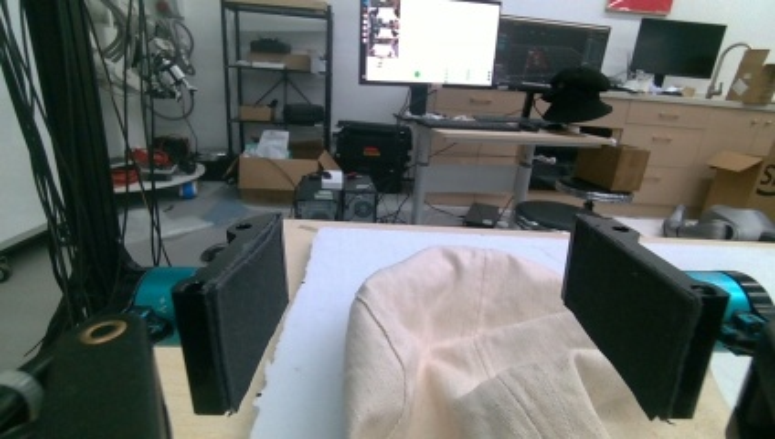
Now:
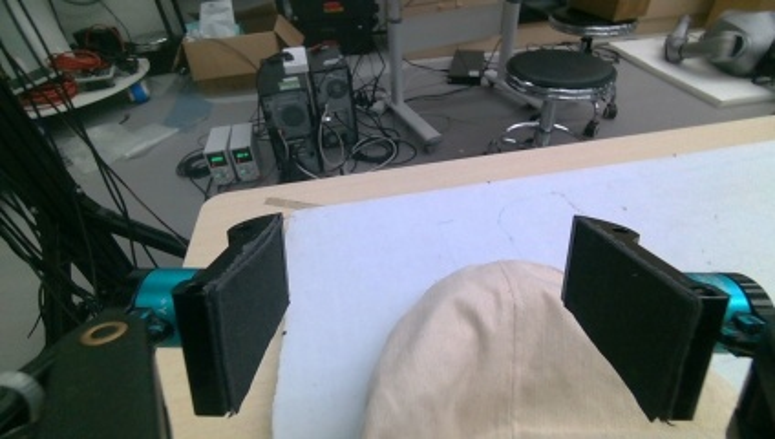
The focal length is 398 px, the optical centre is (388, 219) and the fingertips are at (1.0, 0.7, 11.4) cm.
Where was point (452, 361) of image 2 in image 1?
[431, 283]
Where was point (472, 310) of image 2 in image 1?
[453, 253]
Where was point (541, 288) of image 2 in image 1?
[507, 253]
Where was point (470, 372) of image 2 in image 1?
[446, 290]
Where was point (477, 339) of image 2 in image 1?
[455, 271]
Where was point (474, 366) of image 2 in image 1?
[450, 289]
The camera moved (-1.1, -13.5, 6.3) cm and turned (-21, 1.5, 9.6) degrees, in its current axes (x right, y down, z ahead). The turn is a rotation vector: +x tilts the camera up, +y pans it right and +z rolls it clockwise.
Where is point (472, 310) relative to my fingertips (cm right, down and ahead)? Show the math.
Same point in image 1: (453, 253)
Lens distortion: small
Corrected for the turn = (453, 253) rotated by (21, -1.5, -9.6) degrees = (437, 94)
Shift in y = 94 - 310 = -216 px
Pixels from centre = 94 - 219 = -125 px
Depth = (focal length × move down - pixels from centre × move ahead) / shift = (398 × (-13.5) - (-125) × 6.3) / (-216) = (-5373 - (-787.5)) / (-216) = -4585.5 / (-216) = 21.2 cm
Right of the camera = (x - centre x) × depth / focal length = (472 - 388) × 21.2 / 398 = 4.5 cm
Down from the camera = (y - centre y) × depth / focal length = (310 - 219) × 21.2 / 398 = 4.8 cm
From the fingertips = (right, down, depth) - fingertips = (4.5, 4.8, 21.2) - (1.0, 0.7, 11.4) = (3.5, 4.1, 9.8) cm
Between the fingers? no
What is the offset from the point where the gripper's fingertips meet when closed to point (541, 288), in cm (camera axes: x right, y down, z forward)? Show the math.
Same point in image 1: (507, 253)
Lens distortion: small
Corrected for the turn = (507, 253) rotated by (21, -1.5, -9.6) degrees = (492, 84)
Shift in y = 84 - 288 = -204 px
Pixels from centre = 84 - 219 = -135 px
Depth = (focal length × move down - pixels from centre × move ahead) / shift = (398 × (-13.5) - (-135) × 6.3) / (-204) = (-5373 - (-850.5)) / (-204) = -4522.5 / (-204) = 22.2 cm
Right of the camera = (x - centre x) × depth / focal length = (541 - 388) × 22.2 / 398 = 8.5 cm
Down from the camera = (y - centre y) × depth / focal length = (288 - 219) × 22.2 / 398 = 3.8 cm
From the fingertips = (right, down, depth) - fingertips = (8.5, 3.8, 22.2) - (1.0, 0.7, 11.4) = (7.5, 3.1, 10.8) cm
Between the fingers? no
